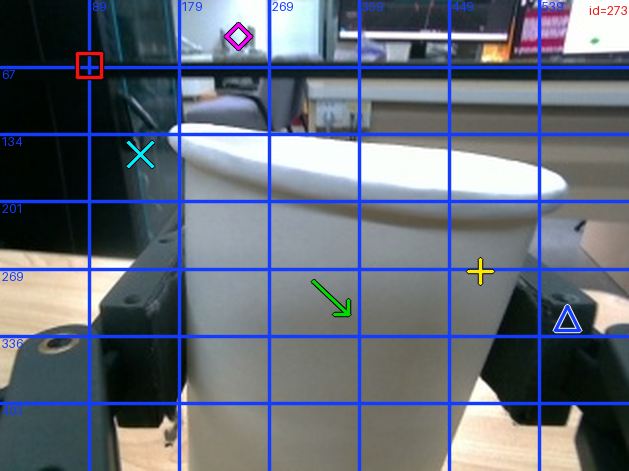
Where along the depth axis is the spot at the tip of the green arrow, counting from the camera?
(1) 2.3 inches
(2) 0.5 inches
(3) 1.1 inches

(1)

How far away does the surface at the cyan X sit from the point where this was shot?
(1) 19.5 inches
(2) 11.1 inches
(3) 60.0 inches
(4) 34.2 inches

(3)

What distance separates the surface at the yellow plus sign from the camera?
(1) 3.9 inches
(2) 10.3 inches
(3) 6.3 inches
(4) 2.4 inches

(4)

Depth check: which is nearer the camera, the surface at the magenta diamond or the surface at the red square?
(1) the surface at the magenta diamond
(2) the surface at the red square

(2)

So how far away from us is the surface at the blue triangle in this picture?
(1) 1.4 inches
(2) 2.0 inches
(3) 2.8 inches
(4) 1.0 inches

(3)

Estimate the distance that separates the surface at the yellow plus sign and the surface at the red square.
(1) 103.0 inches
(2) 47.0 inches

(2)

